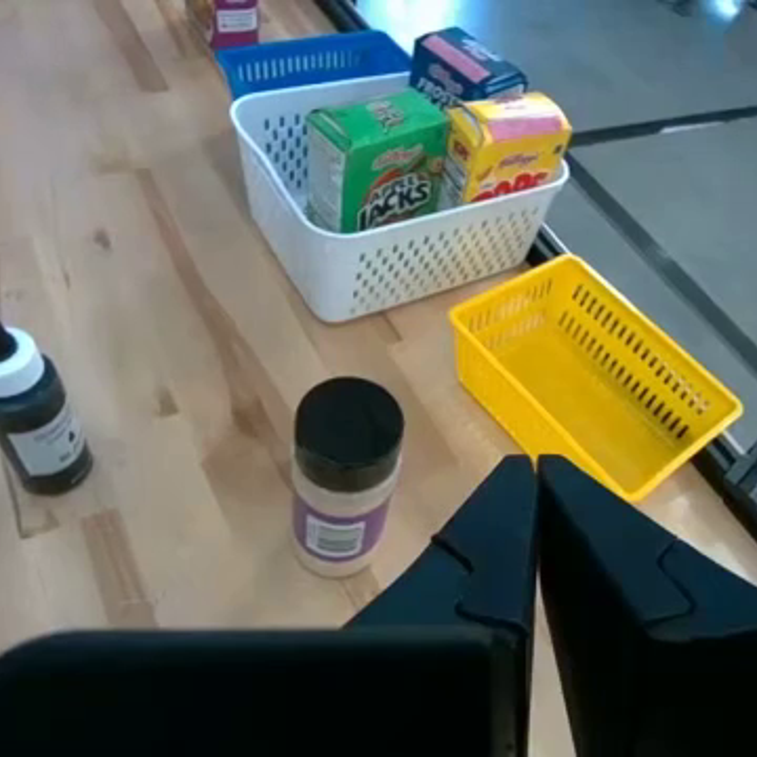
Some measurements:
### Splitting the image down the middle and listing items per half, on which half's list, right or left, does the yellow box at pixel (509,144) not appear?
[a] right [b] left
[b] left

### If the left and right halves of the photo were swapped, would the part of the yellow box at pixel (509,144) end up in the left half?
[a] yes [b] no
[a] yes

